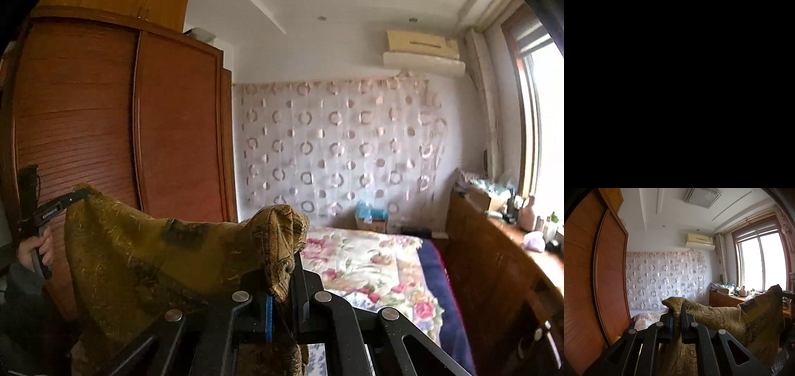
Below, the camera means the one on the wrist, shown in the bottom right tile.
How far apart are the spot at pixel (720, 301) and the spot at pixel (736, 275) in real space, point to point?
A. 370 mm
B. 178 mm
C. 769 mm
C

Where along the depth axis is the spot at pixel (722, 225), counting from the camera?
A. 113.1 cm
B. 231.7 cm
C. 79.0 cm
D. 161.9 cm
D

